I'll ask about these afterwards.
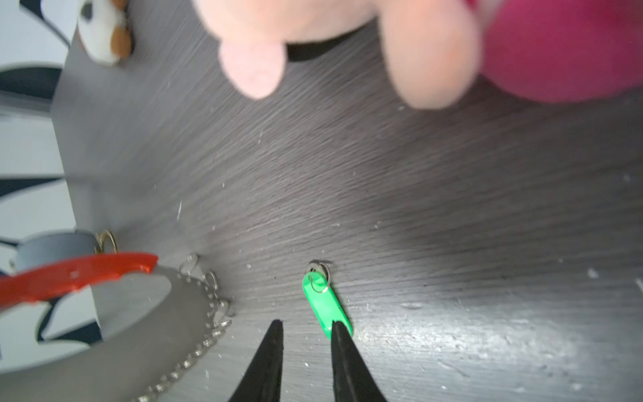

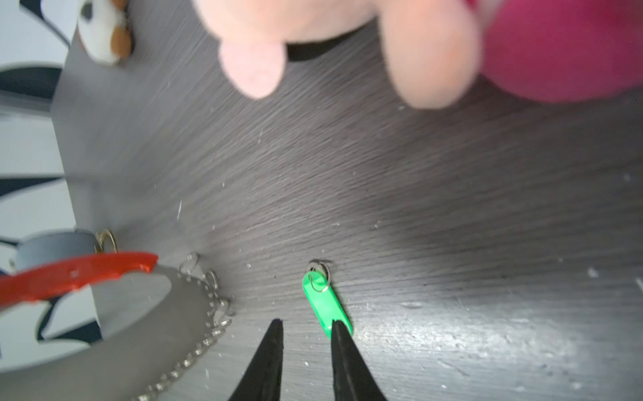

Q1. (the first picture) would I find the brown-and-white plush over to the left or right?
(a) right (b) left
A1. (b)

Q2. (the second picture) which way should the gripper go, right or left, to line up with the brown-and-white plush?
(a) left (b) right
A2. (a)

